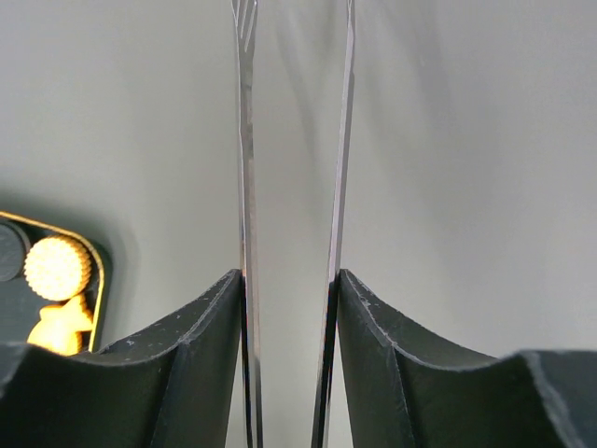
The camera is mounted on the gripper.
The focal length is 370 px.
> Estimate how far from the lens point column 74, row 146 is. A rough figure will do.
Roughly 27 centimeters from the viewpoint.
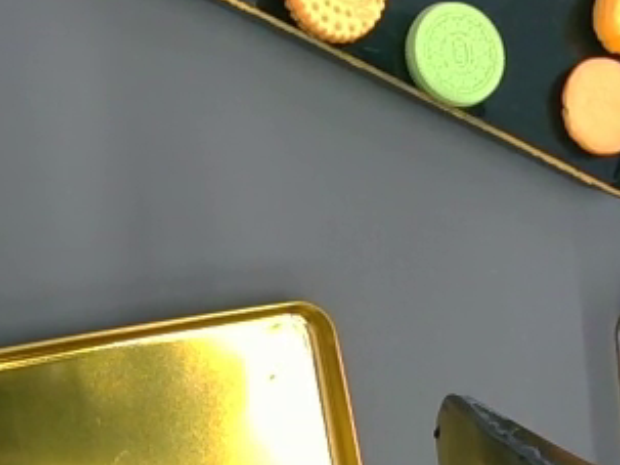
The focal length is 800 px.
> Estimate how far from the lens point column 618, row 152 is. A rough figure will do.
Roughly 39 centimeters from the viewpoint.
